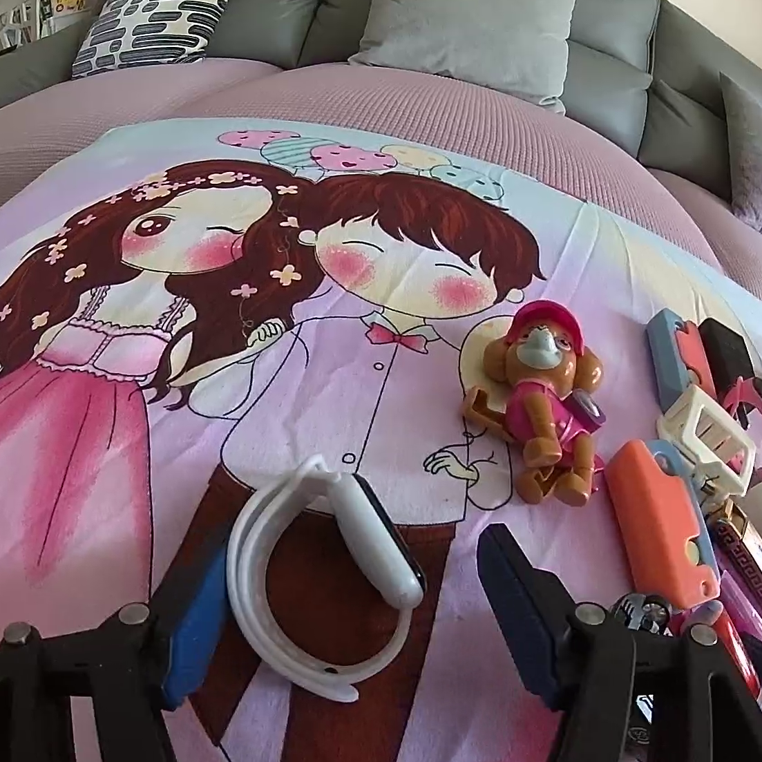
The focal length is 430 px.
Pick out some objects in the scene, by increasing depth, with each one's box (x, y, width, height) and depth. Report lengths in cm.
- white smartwatch: [227, 455, 198, 248], 9.6 cm
- orange plastic toy: [605, 440, 114, 169], 11.3 cm
- brown monkey toy: [463, 301, 141, 205], 14.1 cm
- orange plastic toy: [676, 321, 40, 78], 17.7 cm

